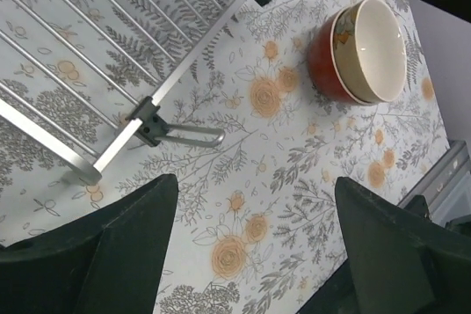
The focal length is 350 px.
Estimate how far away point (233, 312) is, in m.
0.34
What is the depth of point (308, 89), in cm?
42.4
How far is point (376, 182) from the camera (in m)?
0.49
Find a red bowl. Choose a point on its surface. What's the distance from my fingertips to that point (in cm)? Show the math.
Where the fingertips would meet: pixel (255, 183), depth ≈ 14.9 cm
Red bowl: pixel (322, 70), depth ≈ 38.4 cm
Forward = object depth - fingertip depth = 38.4 - 14.9 = 23.5 cm
Right of the fingertips ≈ 7.3 cm
Down from the fingertips ≈ -9.7 cm
Distance = √(forward² + right² + down²) = √(23.5² + 7.3² + (-9.7)²) = 26.5 cm
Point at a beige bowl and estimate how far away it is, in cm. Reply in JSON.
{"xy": [369, 50], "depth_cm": 41.4}
